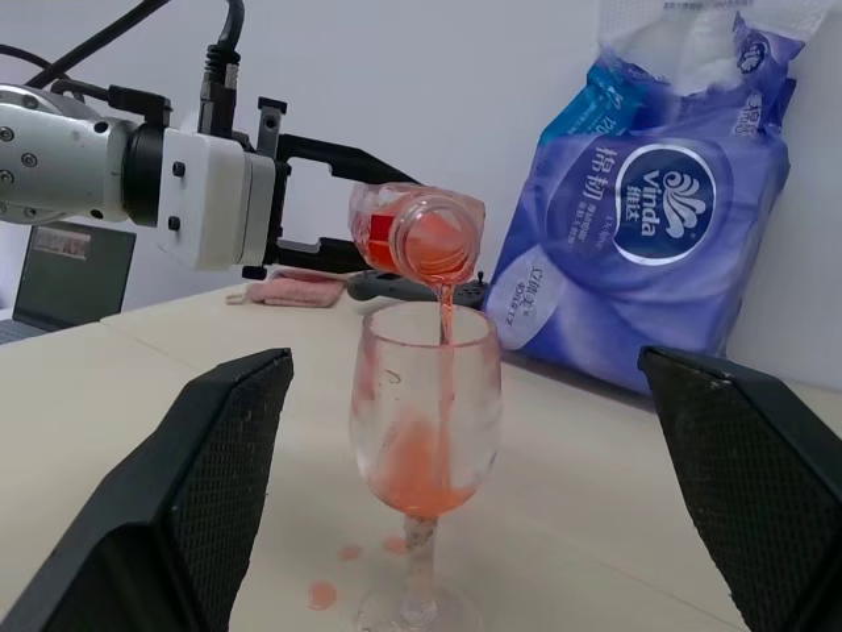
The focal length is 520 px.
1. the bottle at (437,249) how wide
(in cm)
4.2 centimetres
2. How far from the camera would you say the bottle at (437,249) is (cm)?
23.1 centimetres
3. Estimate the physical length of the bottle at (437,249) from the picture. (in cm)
6.6 centimetres
